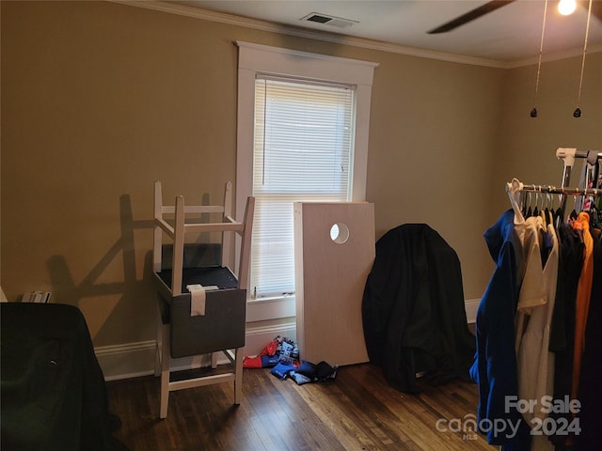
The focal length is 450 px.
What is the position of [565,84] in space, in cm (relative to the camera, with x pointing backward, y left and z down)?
(-323, -190, -102)

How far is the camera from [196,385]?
2.40 metres

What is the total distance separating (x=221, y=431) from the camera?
7.38ft

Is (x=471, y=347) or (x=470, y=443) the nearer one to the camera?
(x=470, y=443)

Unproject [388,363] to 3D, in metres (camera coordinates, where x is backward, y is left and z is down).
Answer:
(-2.84, -0.55, 0.87)

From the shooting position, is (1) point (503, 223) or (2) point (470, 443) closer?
(1) point (503, 223)

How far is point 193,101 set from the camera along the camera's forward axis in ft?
8.87

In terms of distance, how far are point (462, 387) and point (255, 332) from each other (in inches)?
54.0

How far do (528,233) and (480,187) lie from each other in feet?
7.65

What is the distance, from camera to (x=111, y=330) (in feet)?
8.81

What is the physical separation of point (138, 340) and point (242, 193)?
1110 millimetres

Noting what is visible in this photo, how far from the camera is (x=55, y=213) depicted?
2.46 m

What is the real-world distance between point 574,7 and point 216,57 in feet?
6.11

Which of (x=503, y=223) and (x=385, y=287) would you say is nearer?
(x=503, y=223)

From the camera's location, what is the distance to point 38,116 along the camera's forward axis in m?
2.37

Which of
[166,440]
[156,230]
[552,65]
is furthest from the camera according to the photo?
[552,65]

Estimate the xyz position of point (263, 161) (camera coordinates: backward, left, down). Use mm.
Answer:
(-2984, 246, -427)

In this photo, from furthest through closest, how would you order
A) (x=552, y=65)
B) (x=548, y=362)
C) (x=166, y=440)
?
(x=552, y=65) > (x=166, y=440) > (x=548, y=362)

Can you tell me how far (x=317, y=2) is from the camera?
2404mm

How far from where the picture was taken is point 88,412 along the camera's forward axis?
187 cm

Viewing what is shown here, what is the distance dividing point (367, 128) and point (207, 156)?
1173 millimetres

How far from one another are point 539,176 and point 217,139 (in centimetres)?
246

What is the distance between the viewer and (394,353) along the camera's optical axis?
9.24 ft
